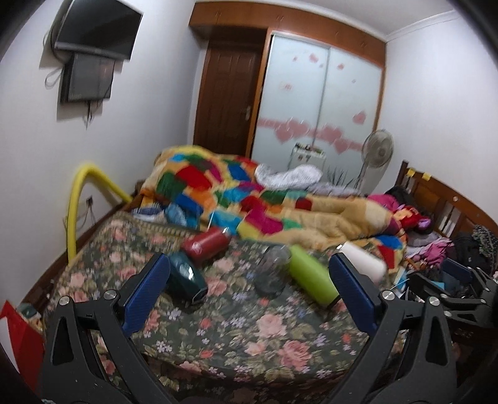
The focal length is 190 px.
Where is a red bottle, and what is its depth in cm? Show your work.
Pixel: (204, 246)
Edges: (202, 233), (214, 256)
Size in the image = sqrt((214 - 202)^2 + (256 - 233)^2) = 26 px
Real size: about 5.9 cm
Distance from the camera = focal length * real size / size in the image = 190 * 5.9 / 26 = 43.1 cm
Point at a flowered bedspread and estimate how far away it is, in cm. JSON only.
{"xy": [242, 347], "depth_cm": 25.2}
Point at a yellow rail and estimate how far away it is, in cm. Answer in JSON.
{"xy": [89, 168], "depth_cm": 92.2}
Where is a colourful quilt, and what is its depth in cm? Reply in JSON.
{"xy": [203, 181], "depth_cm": 84.0}
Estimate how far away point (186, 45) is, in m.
1.743
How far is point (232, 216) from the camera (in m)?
0.746
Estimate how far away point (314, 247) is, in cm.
67.8
